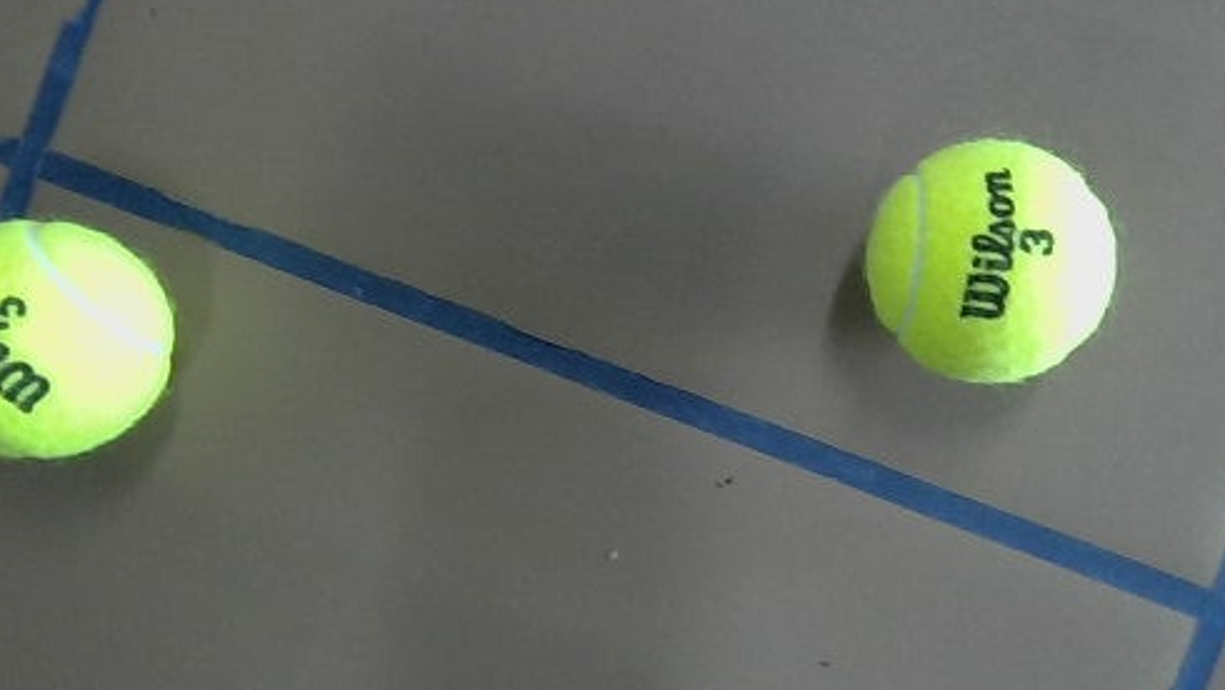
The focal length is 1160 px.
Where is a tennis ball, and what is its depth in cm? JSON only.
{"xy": [51, 313], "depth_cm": 30.9}
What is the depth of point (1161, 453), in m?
0.362
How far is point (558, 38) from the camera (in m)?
0.364
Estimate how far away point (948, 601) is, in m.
0.363
